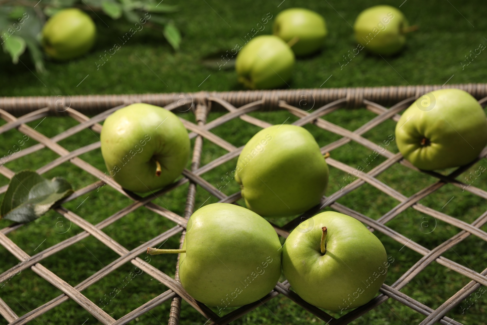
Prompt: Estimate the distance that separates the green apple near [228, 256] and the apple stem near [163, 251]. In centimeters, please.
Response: 4.6 cm

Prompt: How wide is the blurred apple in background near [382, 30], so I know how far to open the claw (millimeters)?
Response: 66 mm

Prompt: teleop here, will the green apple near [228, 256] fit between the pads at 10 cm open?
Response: yes

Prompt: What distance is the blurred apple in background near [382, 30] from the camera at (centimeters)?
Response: 74.8 cm

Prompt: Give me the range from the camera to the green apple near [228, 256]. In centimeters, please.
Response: 38.6 cm

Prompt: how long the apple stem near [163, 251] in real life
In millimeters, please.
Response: 27 mm

